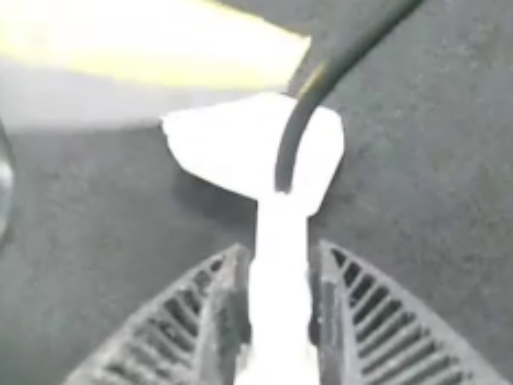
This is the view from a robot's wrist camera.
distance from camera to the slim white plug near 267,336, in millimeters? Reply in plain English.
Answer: Roughly 123 millimeters from the viewpoint.
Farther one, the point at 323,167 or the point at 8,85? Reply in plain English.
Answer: The point at 323,167 is the more distant one.
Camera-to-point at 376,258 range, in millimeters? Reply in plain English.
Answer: That's 207 millimeters.
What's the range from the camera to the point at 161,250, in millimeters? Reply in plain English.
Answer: The depth is 219 millimeters.
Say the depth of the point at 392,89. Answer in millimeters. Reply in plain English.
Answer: 230 millimeters.
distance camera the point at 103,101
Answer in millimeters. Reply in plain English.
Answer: It's about 139 millimeters away.
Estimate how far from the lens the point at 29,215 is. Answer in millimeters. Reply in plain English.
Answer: Somewhere near 231 millimeters.
